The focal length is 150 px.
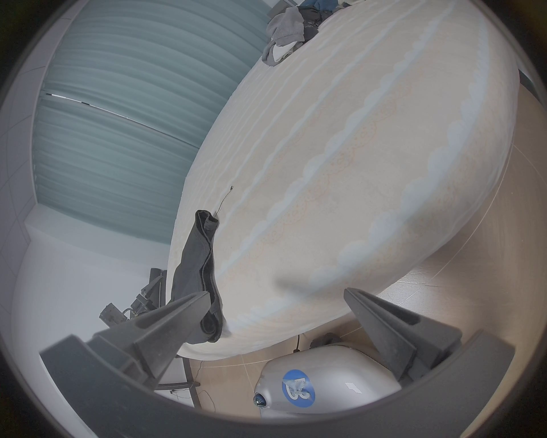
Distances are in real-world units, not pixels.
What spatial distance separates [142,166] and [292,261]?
193.6 centimetres

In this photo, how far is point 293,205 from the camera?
5.24 inches

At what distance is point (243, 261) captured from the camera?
16.8cm

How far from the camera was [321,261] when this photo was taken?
10.5cm

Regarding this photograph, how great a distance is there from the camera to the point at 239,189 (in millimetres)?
230

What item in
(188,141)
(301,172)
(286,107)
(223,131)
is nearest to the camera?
(301,172)

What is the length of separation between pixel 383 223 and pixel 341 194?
3.6 cm

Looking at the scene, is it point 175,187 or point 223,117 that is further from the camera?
point 175,187

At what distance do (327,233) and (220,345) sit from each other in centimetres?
27.9

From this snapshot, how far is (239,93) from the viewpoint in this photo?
63.7cm

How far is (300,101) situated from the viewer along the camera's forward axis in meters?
0.173

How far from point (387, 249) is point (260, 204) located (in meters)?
0.132

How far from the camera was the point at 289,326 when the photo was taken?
0.476 feet

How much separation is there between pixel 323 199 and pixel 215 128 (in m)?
0.944

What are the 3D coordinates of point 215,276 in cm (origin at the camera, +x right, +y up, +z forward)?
(-8.9, -8.9, 21.1)

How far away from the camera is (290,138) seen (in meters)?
0.164

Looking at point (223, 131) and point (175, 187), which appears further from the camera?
point (175, 187)

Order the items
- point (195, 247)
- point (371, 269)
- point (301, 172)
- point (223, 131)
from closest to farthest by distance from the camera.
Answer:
1. point (371, 269)
2. point (301, 172)
3. point (195, 247)
4. point (223, 131)

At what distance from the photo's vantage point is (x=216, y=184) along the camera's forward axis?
1.111 feet

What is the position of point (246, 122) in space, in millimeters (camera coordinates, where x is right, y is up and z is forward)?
(-65, 238, 321)

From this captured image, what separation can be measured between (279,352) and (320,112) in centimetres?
89.9

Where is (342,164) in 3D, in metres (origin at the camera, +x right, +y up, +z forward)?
(0.054, 0.043, 0.105)
